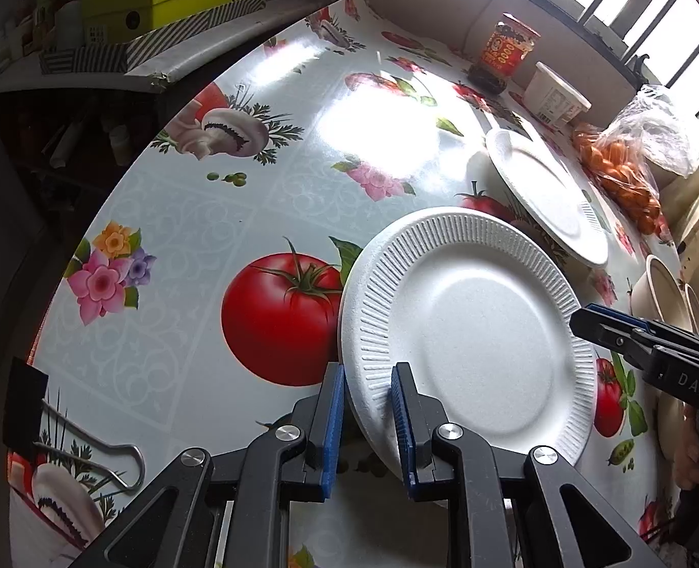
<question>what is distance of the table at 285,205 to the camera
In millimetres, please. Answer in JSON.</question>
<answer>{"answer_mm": 175}</answer>
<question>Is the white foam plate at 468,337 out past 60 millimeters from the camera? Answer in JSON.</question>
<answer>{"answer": true}</answer>
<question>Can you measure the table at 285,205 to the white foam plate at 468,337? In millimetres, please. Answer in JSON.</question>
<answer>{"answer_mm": 126}</answer>
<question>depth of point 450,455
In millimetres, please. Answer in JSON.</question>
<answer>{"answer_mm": 68}</answer>
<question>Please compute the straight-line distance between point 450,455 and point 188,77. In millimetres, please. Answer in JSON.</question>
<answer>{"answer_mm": 408}</answer>
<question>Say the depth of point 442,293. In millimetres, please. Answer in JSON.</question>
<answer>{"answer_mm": 163}</answer>
